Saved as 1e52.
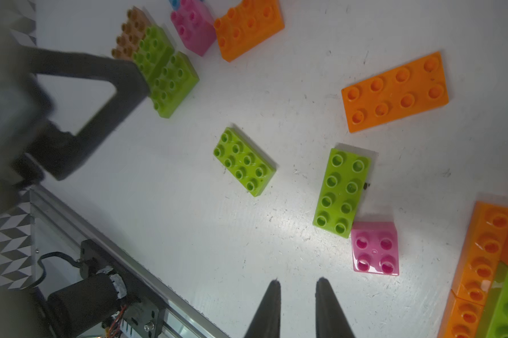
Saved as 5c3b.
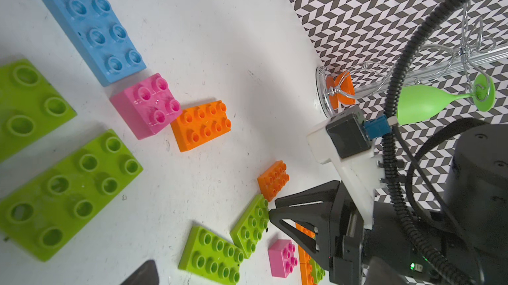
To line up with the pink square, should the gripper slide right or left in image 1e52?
right
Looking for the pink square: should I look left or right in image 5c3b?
left
